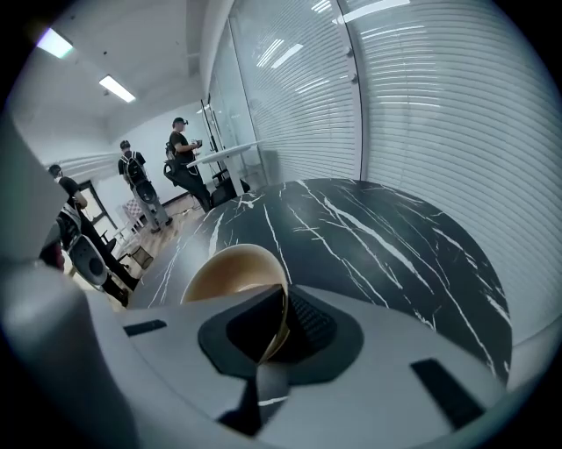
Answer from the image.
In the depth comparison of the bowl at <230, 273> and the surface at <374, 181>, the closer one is the bowl at <230, 273>.
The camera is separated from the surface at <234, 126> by 165.8 centimetres.
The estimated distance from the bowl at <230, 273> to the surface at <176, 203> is 415.4 centimetres.
